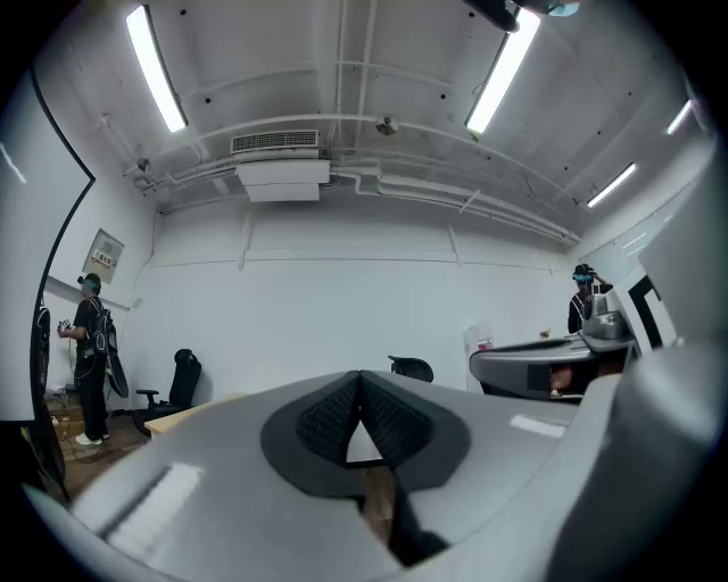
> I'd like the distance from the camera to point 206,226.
184.1 centimetres.
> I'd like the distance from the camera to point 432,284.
193.9 centimetres.
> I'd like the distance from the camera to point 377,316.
173.8 centimetres.
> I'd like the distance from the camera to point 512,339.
183.4 centimetres.
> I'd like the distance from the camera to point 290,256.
185.0 centimetres.
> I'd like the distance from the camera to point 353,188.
233.5 centimetres.
